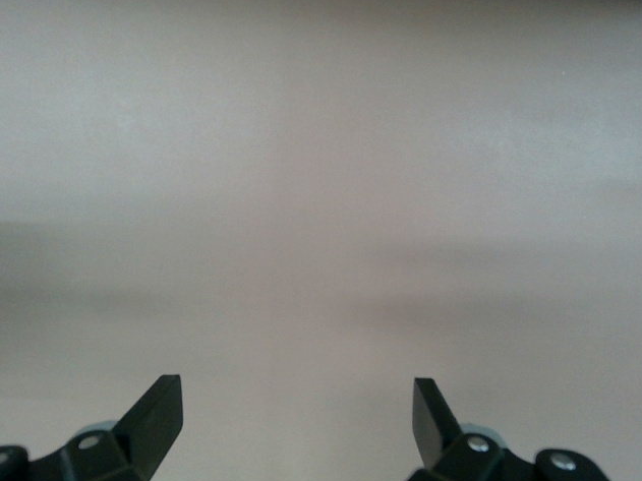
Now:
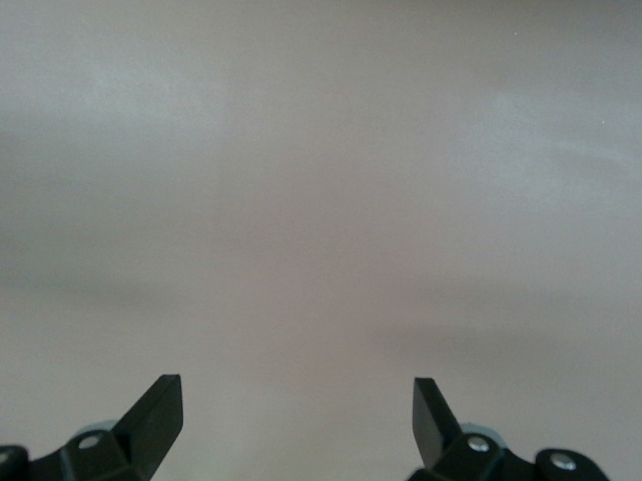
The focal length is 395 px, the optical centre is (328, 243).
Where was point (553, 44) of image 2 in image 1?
[603, 80]
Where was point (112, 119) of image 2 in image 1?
[162, 198]
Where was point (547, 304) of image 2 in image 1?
[614, 337]
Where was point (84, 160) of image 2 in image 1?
[137, 241]
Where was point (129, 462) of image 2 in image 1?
on the gripper
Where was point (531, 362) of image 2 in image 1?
[602, 395]
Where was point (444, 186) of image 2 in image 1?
[503, 232]
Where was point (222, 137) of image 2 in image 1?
[276, 205]
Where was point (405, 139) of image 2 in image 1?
[461, 189]
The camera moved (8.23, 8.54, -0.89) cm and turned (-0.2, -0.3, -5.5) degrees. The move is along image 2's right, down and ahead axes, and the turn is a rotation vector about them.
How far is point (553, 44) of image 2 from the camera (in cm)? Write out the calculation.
Same point in image 1: (603, 80)
Lens distortion: small
With the camera's turn undone = (603, 80) rotated by (0.2, 0.3, 5.5) degrees = (621, 105)
Shift in x = 621 - 553 = 68 px
Pixels from centre = 621 - 328 = 293 px
Depth = (focal length × move right - pixels from centre × move ahead) / shift = (395 × 8.23 - 293 × (-0.89)) / 68 = (3250.85 - (-260.77)) / 68 = 3511.62 / 68 = 51.6 cm
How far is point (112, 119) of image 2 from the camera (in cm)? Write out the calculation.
Same point in image 1: (162, 198)
Lens distortion: small
With the camera's turn undone = (162, 198) rotated by (0.2, 0.3, 5.5) degrees = (169, 181)
Shift in y = 181 - 119 = 62 px
Pixels from centre = 181 - 243 = -62 px
Depth = (focal length × move down - pixels from centre × move ahead) / shift = (395 × 8.54 - (-62) × (-0.89)) / 62 = (3373.3 - 55.18) / 62 = 3318.12 / 62 = 53.5 cm
